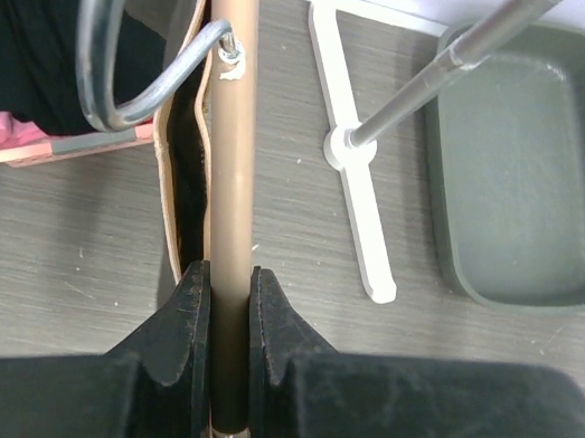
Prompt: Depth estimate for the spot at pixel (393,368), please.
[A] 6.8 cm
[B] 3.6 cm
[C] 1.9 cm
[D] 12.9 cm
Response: [B] 3.6 cm

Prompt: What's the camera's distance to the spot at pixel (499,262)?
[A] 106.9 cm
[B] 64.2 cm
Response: [B] 64.2 cm

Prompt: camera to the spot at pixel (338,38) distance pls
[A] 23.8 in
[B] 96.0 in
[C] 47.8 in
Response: [A] 23.8 in

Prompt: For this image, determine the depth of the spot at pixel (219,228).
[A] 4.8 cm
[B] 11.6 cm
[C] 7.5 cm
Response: [B] 11.6 cm

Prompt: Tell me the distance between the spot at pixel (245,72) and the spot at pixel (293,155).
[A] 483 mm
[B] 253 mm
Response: [A] 483 mm

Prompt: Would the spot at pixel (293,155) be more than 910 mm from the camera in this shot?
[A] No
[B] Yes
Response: [A] No

